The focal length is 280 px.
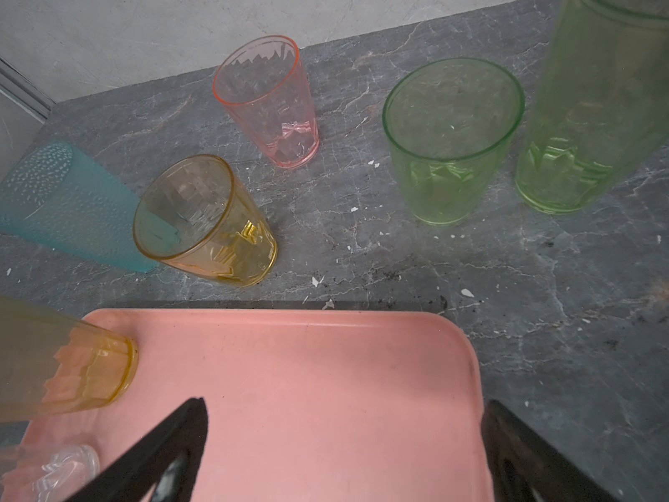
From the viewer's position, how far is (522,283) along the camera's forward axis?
20.5 cm

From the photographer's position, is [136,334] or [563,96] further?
[136,334]

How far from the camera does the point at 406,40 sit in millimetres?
352

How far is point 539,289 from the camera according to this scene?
0.657ft

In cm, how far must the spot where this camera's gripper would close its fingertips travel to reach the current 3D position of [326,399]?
12.6

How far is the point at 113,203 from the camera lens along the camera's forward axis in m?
0.25

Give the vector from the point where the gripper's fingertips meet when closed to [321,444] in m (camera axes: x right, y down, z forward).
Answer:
(-0.011, 0.077, 0.104)

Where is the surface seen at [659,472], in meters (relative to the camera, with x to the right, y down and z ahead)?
(0.179, 0.114, 0.149)

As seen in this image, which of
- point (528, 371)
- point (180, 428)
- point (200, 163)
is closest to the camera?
point (180, 428)

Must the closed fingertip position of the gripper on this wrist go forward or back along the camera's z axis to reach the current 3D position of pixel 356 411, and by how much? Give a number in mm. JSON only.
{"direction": "forward", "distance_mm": 106}

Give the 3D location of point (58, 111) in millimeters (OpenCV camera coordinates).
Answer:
(-517, -246, 545)

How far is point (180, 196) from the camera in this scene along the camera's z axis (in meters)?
0.24

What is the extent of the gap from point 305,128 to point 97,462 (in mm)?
329

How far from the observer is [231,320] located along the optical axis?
256mm

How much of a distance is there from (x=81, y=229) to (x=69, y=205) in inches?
0.87

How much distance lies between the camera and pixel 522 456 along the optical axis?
7.0 cm

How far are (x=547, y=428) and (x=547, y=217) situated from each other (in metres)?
0.14

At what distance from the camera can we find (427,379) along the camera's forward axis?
0.639 ft

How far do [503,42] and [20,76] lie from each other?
2.711 feet

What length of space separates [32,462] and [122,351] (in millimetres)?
118

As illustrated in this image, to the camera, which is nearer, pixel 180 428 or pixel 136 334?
pixel 180 428

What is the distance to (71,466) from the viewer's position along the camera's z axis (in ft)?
0.80

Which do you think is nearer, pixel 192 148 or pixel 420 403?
pixel 420 403

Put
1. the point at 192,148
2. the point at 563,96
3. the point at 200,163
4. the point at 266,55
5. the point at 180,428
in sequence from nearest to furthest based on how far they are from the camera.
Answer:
the point at 180,428, the point at 563,96, the point at 200,163, the point at 266,55, the point at 192,148

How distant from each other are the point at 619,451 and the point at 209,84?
0.57m

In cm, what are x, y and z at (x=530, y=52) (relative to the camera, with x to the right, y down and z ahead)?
(20.8, -19.6, 29.0)

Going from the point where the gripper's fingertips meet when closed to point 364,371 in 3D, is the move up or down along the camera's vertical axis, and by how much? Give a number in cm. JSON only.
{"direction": "down", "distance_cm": 3.4}
